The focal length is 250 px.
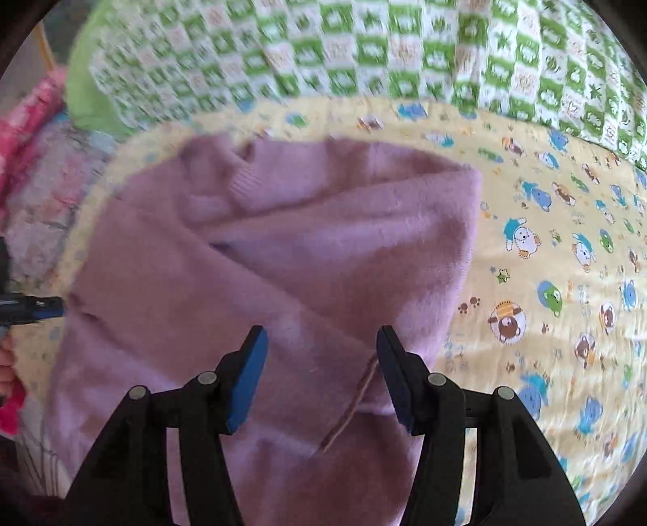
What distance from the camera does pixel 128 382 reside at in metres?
0.133

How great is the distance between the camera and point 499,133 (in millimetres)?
197

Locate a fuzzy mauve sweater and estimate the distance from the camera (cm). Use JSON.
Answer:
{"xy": [282, 258], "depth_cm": 17.8}

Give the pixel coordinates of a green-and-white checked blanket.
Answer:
(364, 53)

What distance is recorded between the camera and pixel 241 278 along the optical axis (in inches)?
6.38

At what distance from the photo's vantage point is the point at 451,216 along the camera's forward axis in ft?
0.506

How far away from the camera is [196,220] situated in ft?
0.707

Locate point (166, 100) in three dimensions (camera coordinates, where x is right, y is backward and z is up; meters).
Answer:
(-0.299, -0.331, 0.324)

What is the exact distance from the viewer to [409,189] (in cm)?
16.9

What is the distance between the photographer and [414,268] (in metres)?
0.148

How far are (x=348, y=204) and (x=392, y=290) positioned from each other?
70 millimetres

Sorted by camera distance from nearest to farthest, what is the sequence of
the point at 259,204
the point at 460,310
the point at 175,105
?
the point at 460,310, the point at 259,204, the point at 175,105

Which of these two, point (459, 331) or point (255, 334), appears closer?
point (255, 334)

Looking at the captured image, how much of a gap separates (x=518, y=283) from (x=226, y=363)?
0.627 feet

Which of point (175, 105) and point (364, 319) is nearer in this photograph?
point (364, 319)

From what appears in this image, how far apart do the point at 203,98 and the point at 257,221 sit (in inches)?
13.36

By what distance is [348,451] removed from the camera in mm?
115

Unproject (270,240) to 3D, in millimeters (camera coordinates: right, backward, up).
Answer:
(-36, -178, 20)

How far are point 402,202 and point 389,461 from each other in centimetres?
16.9
